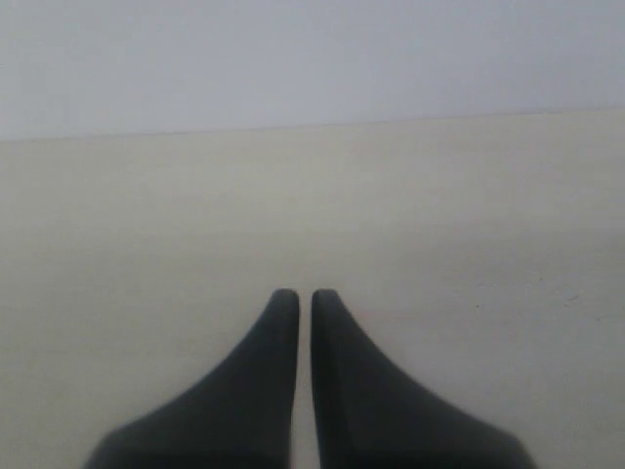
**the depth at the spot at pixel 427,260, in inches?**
It's about 16.6 in away.

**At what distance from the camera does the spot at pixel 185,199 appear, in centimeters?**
The spot at pixel 185,199 sits about 53.3 cm away.

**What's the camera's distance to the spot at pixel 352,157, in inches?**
The spot at pixel 352,157 sits about 23.3 in away.

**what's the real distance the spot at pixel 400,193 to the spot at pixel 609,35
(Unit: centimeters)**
Just about 36.0 cm.

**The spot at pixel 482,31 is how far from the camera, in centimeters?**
60.9 cm, roughly.

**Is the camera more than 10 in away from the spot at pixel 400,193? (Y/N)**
Y

